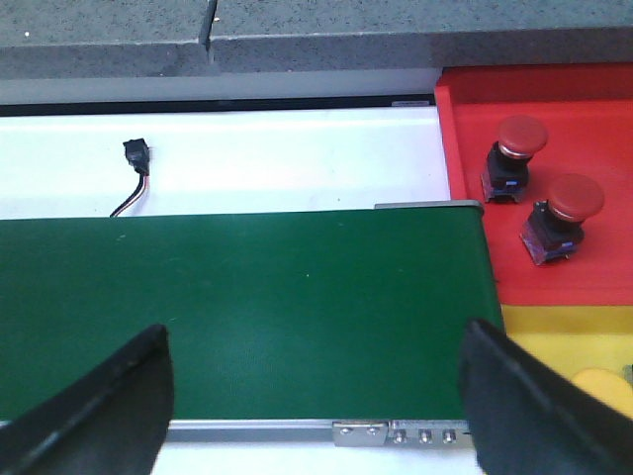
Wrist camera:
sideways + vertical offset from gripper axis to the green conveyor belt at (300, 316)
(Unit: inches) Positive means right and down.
-0.5, 3.8
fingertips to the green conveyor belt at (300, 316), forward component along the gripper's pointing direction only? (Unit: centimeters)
18.0
